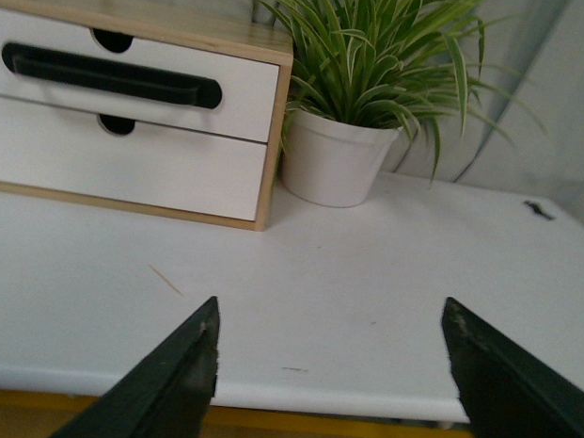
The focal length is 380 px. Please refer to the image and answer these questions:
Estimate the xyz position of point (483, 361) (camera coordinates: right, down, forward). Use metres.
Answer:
(0.041, 0.031, 0.080)

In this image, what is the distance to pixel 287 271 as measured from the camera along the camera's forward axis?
407 mm

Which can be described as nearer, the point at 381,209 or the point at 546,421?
the point at 546,421

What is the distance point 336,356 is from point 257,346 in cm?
6.9

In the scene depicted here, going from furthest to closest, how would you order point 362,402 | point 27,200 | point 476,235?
point 476,235
point 27,200
point 362,402

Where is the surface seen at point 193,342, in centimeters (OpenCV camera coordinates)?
(-2.1, 2.6, 7.9)

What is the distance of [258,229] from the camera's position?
1.495ft

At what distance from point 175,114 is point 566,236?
0.64 m

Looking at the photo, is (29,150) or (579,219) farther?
(579,219)

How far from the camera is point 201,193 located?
42.5cm

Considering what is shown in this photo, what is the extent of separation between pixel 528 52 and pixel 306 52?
366 mm

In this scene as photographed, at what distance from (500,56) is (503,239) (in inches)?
11.22

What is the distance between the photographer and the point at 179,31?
0.34 m

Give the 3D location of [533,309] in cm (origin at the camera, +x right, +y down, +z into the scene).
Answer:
(28.4, 10.6, 43.4)

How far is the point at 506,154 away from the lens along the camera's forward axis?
0.67 m

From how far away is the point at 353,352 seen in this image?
33.0 cm

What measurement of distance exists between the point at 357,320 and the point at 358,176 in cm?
22.5

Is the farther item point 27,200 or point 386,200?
point 386,200

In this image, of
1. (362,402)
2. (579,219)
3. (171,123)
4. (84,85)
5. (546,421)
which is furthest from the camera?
(579,219)

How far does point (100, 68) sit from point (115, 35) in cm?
3.5

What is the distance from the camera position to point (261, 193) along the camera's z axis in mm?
427

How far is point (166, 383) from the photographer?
6.7 centimetres

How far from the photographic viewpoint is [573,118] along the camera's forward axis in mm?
630
